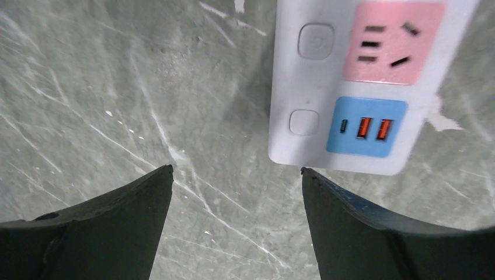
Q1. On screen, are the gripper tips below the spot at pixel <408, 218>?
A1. No.

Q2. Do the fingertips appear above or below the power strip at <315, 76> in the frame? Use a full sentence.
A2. In the frame, the fingertips are below the power strip at <315, 76>.

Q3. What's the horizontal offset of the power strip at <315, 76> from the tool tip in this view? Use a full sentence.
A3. The TCP must translate sideways to align with the power strip at <315, 76>, by 0.039 m to the right.

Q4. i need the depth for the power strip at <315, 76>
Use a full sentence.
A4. The distance between the lens and the power strip at <315, 76> is 0.122 m.

